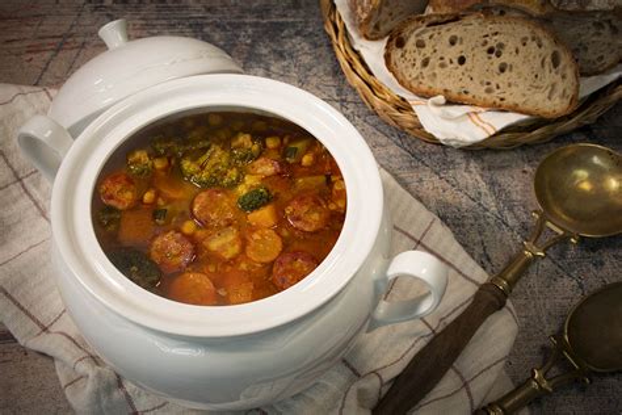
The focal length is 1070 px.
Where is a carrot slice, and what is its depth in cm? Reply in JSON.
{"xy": [193, 289], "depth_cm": 70.6}
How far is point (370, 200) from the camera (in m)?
0.729
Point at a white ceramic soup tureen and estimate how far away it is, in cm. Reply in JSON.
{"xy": [215, 334], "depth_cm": 66.6}
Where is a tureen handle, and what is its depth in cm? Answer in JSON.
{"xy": [416, 304], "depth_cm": 74.4}
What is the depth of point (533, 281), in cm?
94.4
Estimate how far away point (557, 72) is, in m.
1.032
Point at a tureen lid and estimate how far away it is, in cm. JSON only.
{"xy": [131, 72], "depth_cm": 84.0}
